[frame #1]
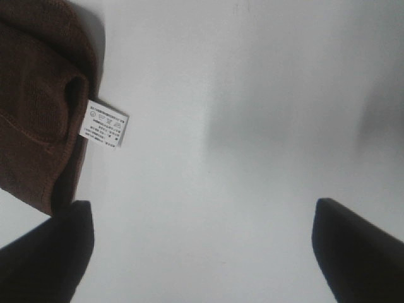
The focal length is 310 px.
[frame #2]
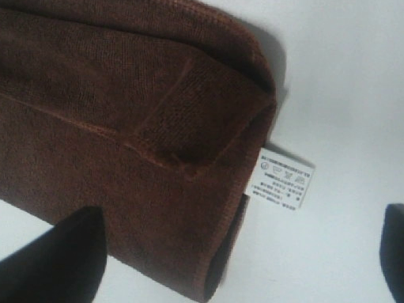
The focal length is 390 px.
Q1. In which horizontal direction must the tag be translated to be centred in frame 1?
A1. right

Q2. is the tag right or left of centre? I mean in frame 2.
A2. right

